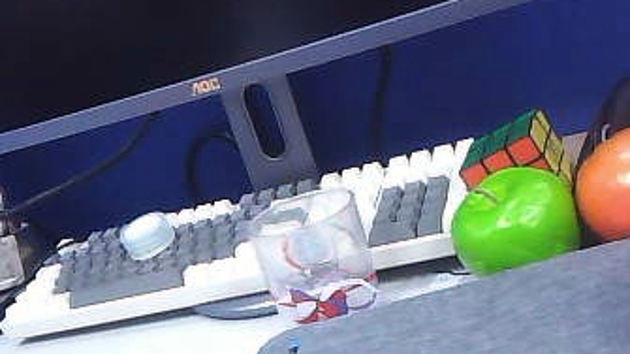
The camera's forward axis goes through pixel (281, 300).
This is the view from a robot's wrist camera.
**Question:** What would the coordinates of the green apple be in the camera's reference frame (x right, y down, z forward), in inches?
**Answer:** (5.8, -2.0, 21.1)

